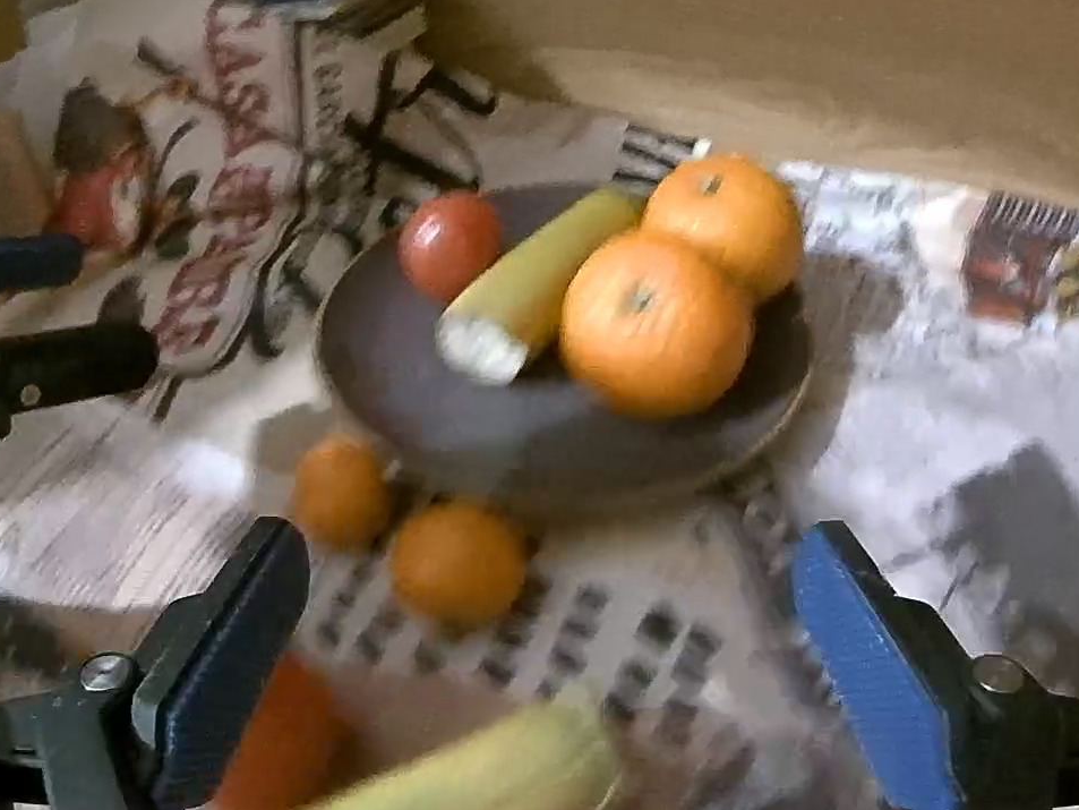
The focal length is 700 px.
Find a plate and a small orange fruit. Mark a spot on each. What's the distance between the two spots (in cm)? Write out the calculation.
Plate: pixel (532, 445), depth ≈ 23.7 cm
Small orange fruit: pixel (456, 557), depth ≈ 17.9 cm
Offset in the image plane ≈ 2.9 cm
Depth offset = 23.7 - 17.9 = 5.8 cm
Distance = √(offset in the image plane² + depth offset²) = √(2.9² + 5.8²) = 6.5 cm
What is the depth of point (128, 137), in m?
0.348
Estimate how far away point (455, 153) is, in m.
0.380
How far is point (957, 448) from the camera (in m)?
0.230
